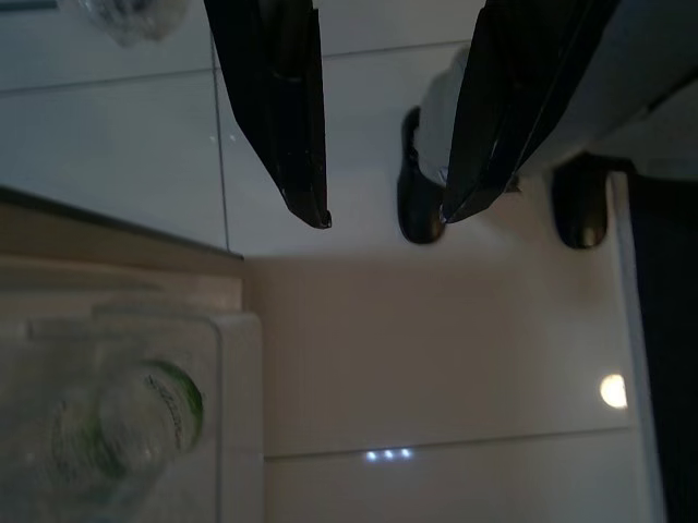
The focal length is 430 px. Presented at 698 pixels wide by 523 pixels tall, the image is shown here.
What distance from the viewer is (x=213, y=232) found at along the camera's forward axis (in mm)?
636

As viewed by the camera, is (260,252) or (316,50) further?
(260,252)

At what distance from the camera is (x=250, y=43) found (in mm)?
64

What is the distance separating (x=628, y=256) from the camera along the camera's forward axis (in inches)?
24.15

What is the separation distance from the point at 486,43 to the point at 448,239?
0.566 metres

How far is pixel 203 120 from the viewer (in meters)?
0.640

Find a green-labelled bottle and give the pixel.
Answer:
[131, 430]

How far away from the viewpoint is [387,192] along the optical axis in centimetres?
63.4

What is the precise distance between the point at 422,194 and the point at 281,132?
0.526 metres

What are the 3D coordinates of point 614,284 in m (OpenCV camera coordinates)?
(0.384, 0.022, 0.614)

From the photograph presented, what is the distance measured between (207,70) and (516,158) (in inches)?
26.36

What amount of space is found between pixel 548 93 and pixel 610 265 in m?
0.646

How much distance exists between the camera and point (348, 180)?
2.086 feet

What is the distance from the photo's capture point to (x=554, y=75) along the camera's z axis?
66mm

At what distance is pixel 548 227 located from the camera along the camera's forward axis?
0.620 metres

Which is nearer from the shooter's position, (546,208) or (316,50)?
(316,50)

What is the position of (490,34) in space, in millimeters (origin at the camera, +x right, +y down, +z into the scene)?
(25, -42, 76)

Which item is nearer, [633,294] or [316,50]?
[316,50]
